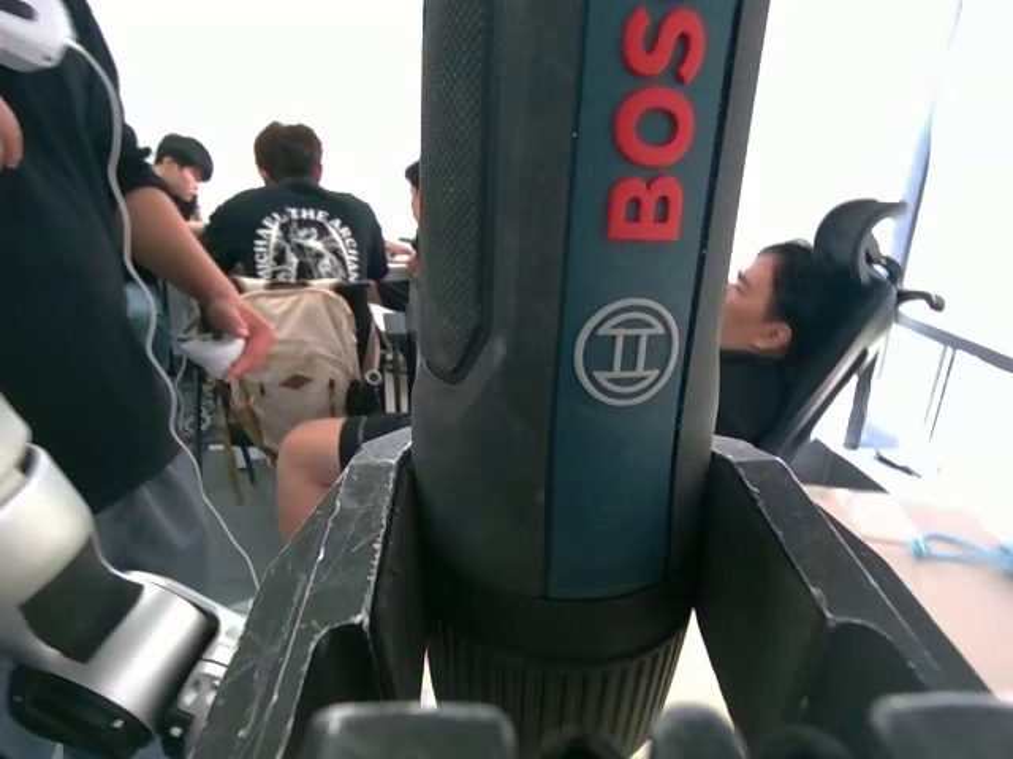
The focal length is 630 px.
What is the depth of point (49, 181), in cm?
54.3
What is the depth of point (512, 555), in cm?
7.0
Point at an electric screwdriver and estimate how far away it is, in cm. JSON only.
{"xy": [586, 122], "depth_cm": 5.7}
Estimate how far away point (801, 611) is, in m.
0.060
